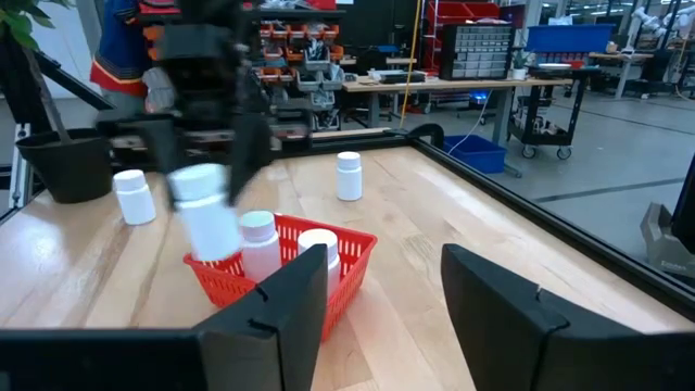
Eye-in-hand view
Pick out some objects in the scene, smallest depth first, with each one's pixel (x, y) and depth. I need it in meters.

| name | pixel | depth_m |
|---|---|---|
| red plastic basket | [224, 282] | 0.295 |
| wooden workbench | [73, 265] | 0.399 |
| wooden workbench | [364, 84] | 2.294 |
| green potted plant | [519, 71] | 2.684 |
| blue plastic bin | [542, 38] | 2.743 |
| blue plastic bin | [476, 151] | 2.827 |
| black utility cart | [527, 124] | 3.156 |
| wooden workbench | [628, 60] | 4.417 |

